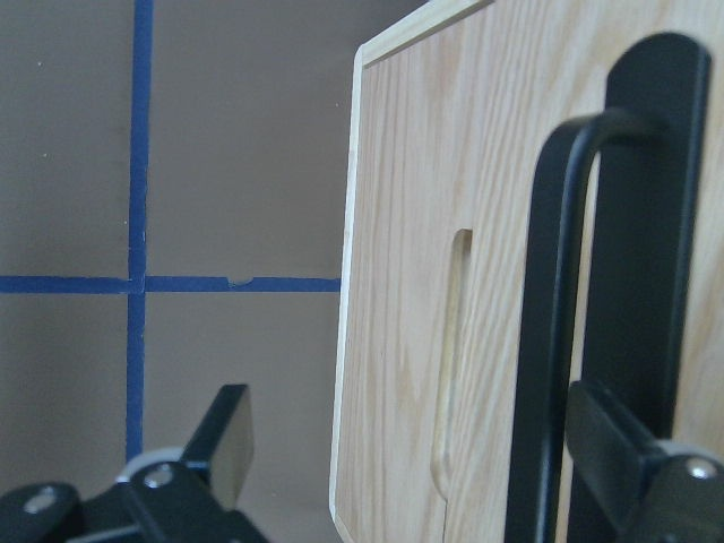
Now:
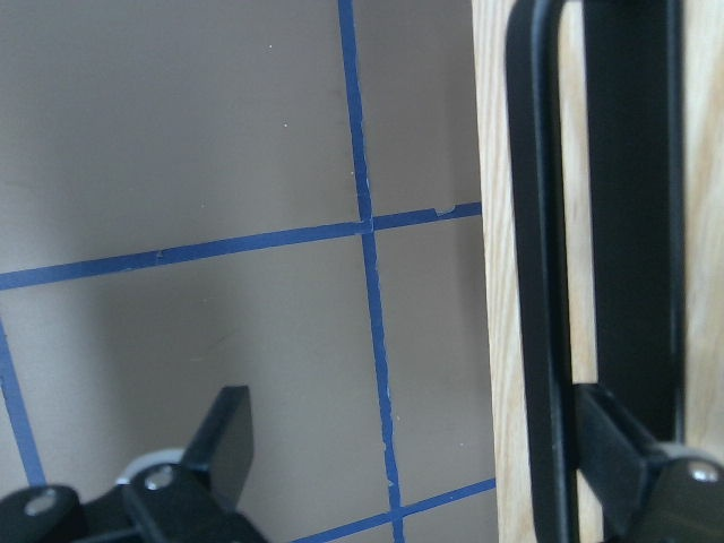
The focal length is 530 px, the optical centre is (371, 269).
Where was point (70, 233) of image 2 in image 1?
out of view
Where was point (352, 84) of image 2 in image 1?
[139, 123]
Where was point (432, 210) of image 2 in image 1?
[224, 279]
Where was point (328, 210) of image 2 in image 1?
[88, 260]
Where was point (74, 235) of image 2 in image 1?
out of view
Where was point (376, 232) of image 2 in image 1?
[147, 294]
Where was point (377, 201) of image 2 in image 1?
[154, 260]
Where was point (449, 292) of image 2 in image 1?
[234, 374]
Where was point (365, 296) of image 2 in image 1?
[124, 367]
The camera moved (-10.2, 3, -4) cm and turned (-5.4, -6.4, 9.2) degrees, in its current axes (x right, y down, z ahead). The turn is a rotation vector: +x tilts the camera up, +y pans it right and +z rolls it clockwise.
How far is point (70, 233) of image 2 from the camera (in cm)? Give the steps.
In image 1: out of view, so can't triangulate
Depth ≈ 32.0 cm
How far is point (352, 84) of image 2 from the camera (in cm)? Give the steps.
In image 1: (139, 123)
Lens distortion: small
Without the rotation = (139, 123) rotated by (5.4, 6.4, -9.2) degrees = (178, 110)
Parallax in x = 178 − 352 = -174 px
Pixels from centre = 178 − 371 = -193 px
Depth = (focal length × move right − pixels from centre × move ahead) ÷ parallax = (530 × (-10.2) − (-193) × (-4)) ÷ (-174) = (-5406 − 772) ÷ (-174) = -6178 ÷ (-174) = 35.5 cm
